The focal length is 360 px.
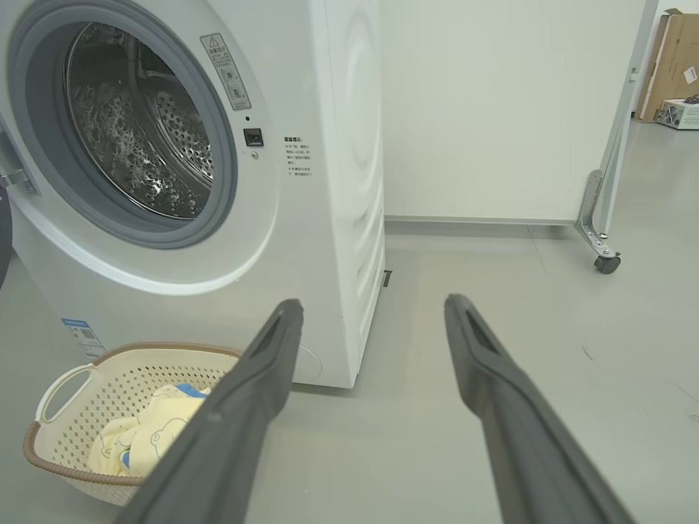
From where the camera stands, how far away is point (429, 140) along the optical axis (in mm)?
1022

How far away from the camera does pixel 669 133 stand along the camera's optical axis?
2.091 m

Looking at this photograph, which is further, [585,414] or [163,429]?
[585,414]

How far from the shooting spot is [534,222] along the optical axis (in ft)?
3.596

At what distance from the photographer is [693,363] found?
0.659m

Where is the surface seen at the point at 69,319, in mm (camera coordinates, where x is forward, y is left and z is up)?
(727, 540, -111)

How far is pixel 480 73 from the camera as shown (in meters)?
0.910

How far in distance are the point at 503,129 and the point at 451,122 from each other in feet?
0.468

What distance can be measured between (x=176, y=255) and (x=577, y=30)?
1014mm

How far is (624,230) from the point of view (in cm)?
112.3

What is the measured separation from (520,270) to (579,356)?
1.063 ft

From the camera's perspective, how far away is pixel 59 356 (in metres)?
0.845

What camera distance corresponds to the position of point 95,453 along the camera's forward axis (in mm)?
556

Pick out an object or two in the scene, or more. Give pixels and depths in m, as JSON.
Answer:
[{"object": "steel drum", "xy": [143, 146], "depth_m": 0.700}, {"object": "castor", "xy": [607, 263], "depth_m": 0.925}, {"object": "basket", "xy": [120, 385], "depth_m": 0.648}, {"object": "grey floor", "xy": [673, 342], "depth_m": 0.709}, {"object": "clothes", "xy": [143, 437], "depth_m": 0.529}]

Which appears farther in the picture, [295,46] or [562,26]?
[562,26]

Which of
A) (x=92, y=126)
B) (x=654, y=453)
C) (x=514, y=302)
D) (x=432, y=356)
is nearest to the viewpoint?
(x=654, y=453)

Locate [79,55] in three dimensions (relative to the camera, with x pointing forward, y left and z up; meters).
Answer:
(0.546, 0.399, 0.305)

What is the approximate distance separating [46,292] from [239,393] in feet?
2.687
